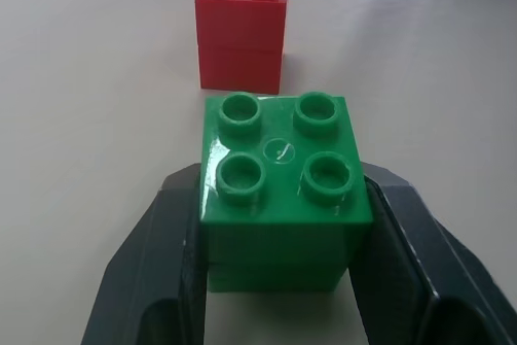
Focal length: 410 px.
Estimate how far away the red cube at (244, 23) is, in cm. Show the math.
Actual span ≈ 3.1 cm
Edges: (196, 20), (284, 26)
Span in the image = sqrt((284 - 196)^2 + (26 - 20)^2) = 88 px
Depth = focal length * actual span / span in the image = 410 * 3.1 / 88 = 14.4 cm
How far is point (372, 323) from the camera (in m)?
0.076
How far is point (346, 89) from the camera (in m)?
0.162
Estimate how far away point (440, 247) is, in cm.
6.3
